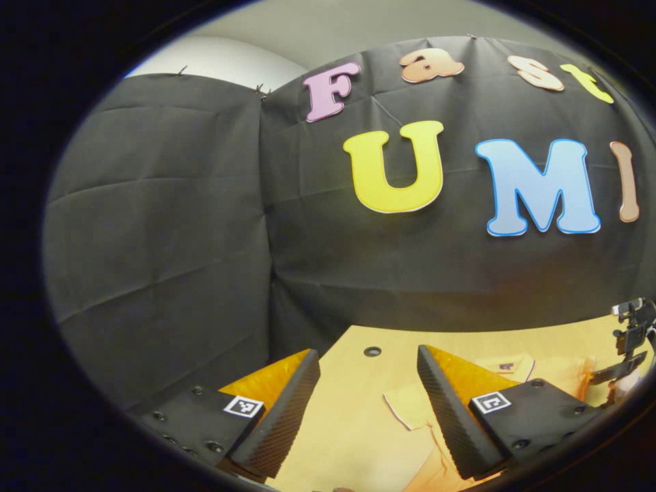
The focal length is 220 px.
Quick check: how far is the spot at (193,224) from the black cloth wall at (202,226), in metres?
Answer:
0.044 meters
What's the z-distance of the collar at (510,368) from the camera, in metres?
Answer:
0.329 meters
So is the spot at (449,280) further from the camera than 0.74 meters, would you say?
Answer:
no
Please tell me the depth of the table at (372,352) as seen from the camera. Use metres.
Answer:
0.619 meters
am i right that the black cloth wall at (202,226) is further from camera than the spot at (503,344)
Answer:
yes
